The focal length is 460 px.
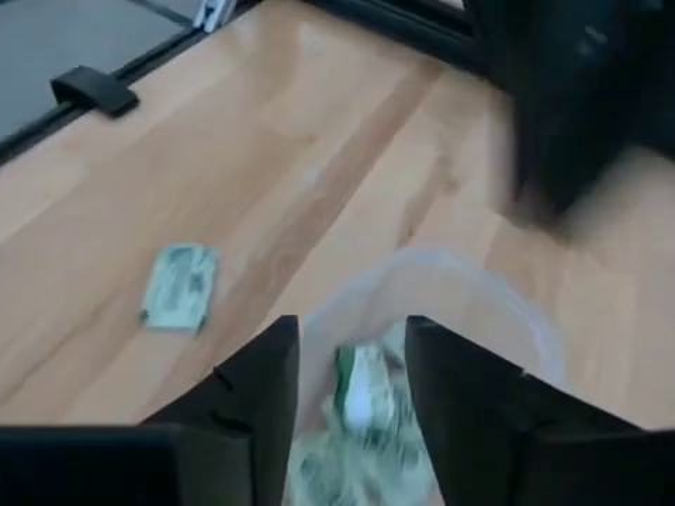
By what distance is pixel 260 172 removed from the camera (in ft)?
0.958

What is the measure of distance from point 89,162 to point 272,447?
0.259 meters

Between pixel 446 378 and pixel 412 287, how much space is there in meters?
0.180

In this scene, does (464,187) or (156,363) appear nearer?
(156,363)

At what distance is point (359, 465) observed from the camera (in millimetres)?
194

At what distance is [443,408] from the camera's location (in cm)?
8.4

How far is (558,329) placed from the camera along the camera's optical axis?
0.264m

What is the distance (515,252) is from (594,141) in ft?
0.629

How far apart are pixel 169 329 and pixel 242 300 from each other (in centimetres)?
3.9

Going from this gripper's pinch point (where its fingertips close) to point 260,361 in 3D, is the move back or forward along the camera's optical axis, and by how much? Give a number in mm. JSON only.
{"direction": "back", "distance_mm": 32}

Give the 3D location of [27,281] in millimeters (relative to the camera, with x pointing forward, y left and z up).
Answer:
(216, 155, -14)

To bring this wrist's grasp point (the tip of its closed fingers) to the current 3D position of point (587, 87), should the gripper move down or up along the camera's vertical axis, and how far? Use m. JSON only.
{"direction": "up", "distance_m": 0.057}

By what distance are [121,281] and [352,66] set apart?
263 millimetres

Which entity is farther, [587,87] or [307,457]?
[307,457]

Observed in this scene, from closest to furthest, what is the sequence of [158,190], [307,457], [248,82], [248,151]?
[307,457], [158,190], [248,151], [248,82]

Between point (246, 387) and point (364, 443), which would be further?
point (364, 443)

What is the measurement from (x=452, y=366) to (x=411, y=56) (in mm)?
386

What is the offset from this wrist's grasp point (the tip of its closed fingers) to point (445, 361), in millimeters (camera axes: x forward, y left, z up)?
(-27, -16, 0)

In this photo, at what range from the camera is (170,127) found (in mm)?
301

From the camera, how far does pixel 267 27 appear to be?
1.303 feet

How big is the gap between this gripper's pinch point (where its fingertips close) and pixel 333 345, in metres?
0.124

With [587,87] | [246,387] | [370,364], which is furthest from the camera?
[370,364]

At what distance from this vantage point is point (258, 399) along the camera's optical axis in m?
0.065

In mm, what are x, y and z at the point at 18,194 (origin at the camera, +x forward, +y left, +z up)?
(245, 181, 33)

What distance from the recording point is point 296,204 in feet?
0.923

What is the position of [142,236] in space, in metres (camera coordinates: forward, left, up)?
(0.245, 0.108, 0.009)

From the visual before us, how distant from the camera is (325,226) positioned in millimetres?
275
